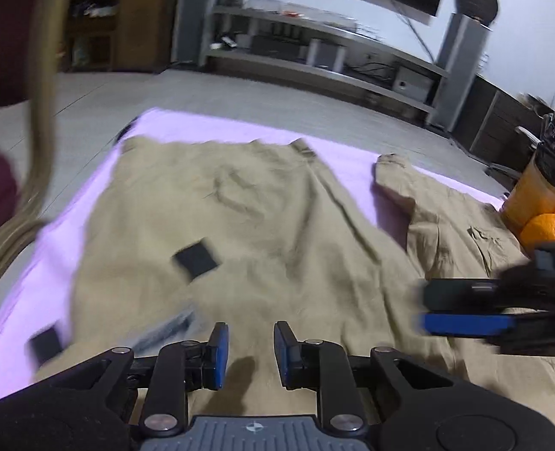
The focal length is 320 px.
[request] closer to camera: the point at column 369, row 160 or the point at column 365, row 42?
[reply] Pretty sure it's the point at column 369, row 160.
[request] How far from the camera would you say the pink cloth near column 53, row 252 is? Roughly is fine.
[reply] The depth is 0.22 m.
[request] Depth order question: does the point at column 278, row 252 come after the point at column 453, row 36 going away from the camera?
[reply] no
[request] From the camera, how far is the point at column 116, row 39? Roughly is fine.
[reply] Somewhere near 1.62 m.
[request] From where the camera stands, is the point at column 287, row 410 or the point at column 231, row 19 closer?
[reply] The point at column 287, row 410 is closest.
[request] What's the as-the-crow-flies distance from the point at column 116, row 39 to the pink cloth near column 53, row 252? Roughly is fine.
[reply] approx 2.07 m
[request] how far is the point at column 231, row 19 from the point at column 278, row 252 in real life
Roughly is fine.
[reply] Straight line: 2.10 m.
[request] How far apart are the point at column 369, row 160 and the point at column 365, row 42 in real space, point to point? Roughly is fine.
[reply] Around 1.78 m, point to point.
